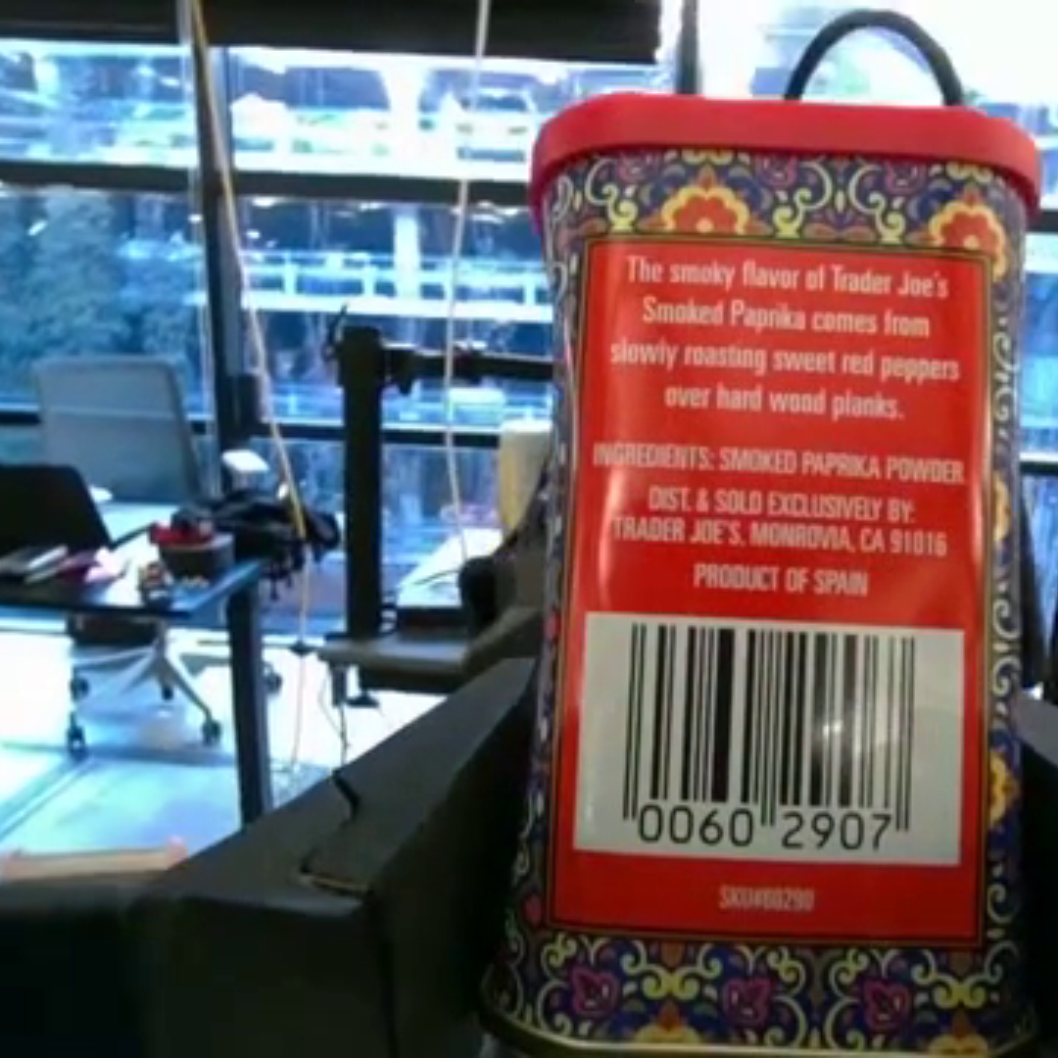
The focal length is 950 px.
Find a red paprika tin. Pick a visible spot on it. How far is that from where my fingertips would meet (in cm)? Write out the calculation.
Where the fingertips would meet: at (732, 705), depth ≈ 11.0 cm
Red paprika tin: at (768, 559), depth ≈ 7.8 cm
Ahead = object depth − fingertip depth = 7.8 − 11.0 = -3.2 cm
Right of the fingertips ≈ 0.0 cm
Down from the fingertips ≈ -1.7 cm
Distance = √(ahead² + right² + down²) = √((-3.2)² + 0.0² + (-1.7)²) = 3.6 cm
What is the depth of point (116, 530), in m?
2.25
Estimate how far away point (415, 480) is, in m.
3.04
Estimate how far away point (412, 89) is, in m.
2.98
